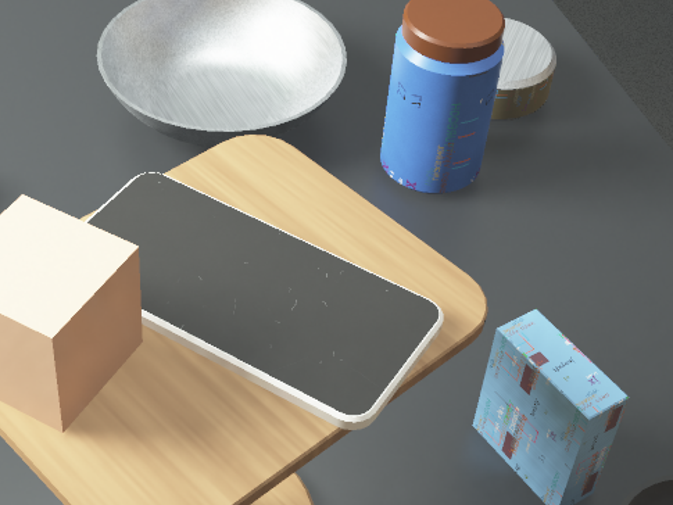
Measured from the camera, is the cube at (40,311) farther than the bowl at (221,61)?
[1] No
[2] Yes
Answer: 1
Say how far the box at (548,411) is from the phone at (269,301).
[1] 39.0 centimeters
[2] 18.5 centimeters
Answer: 2
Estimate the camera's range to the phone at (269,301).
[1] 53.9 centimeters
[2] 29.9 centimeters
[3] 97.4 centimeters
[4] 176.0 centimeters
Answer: 1
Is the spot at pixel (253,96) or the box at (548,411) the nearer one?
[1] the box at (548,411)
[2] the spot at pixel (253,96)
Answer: 1
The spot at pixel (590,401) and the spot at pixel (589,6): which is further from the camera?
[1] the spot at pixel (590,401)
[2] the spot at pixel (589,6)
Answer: 2
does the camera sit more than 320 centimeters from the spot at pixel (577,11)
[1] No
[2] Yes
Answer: 1
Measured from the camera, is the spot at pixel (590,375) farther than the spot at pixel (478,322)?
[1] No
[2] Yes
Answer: 2
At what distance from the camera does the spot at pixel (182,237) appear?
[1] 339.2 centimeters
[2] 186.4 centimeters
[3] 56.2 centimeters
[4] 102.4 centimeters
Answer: 3
